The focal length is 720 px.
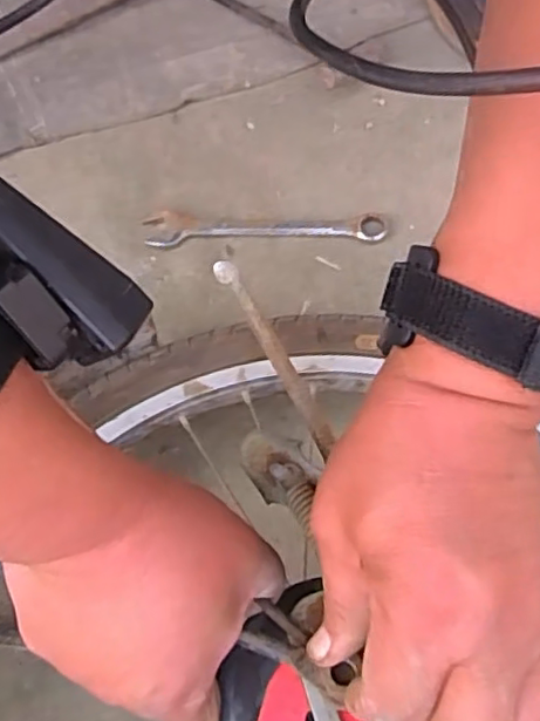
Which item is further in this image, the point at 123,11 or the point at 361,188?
the point at 123,11

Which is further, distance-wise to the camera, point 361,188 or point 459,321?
point 361,188

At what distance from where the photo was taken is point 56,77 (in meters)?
0.69

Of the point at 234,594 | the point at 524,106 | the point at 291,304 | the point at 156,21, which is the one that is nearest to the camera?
the point at 524,106

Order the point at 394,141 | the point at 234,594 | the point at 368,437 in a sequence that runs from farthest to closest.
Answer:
the point at 394,141, the point at 234,594, the point at 368,437

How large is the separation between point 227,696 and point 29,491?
5.75 inches

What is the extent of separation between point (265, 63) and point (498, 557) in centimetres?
56.3

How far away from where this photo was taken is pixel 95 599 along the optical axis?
26.2 cm

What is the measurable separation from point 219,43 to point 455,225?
1.715 feet

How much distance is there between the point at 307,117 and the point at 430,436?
478mm

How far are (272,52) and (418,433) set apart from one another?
0.54 m

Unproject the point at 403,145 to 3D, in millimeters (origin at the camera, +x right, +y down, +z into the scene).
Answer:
(113, -181, 614)

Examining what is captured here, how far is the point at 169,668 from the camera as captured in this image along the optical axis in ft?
0.89

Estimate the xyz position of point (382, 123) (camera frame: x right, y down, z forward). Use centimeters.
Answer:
(9.8, -20.5, 62.9)

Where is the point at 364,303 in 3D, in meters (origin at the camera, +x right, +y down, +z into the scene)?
(0.071, -0.043, 0.538)

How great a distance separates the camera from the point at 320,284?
557 millimetres

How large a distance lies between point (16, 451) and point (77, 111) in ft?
1.74

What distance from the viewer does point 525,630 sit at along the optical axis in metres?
0.23

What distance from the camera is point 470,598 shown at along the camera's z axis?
21.8 centimetres

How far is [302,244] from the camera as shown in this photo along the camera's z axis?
0.58 m

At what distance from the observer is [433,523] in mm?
223

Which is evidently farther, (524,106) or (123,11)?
(123,11)

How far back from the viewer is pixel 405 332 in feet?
0.82
